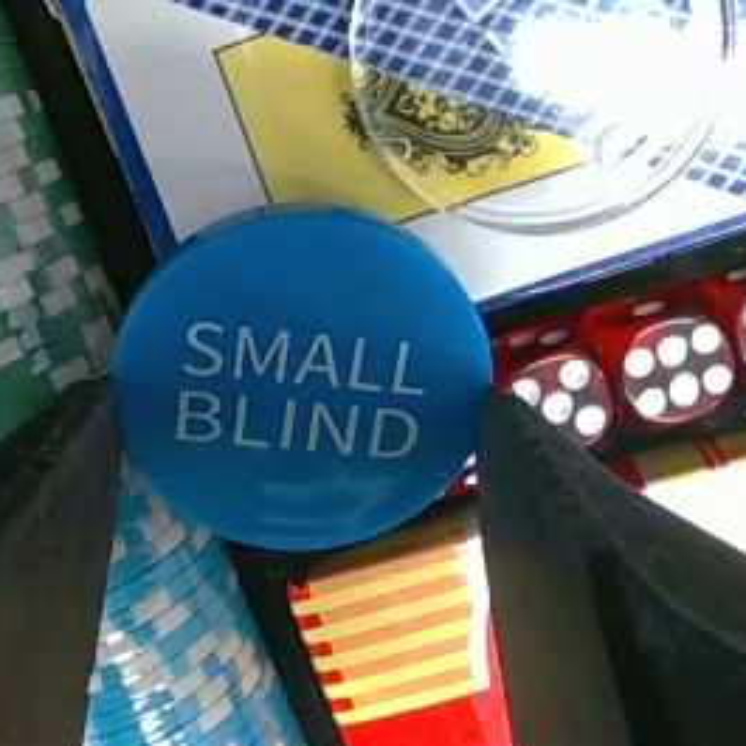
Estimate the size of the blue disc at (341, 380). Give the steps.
Actual size: about 4.9 cm
Opposite edges: (114, 380), (491, 380)
Apparent size = 491 - 114 = 377 px
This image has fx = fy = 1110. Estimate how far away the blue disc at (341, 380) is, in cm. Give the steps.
Distance = focal length * actual size / apparent size = 1110 * 4.9 / 377 = 14.4 cm
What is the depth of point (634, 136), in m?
0.149
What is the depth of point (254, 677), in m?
0.168
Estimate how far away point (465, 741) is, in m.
0.090
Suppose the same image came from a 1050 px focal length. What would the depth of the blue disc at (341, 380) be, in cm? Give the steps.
Distance = focal length * actual size / apparent size = 1050 * 4.9 / 377 = 13.6 cm
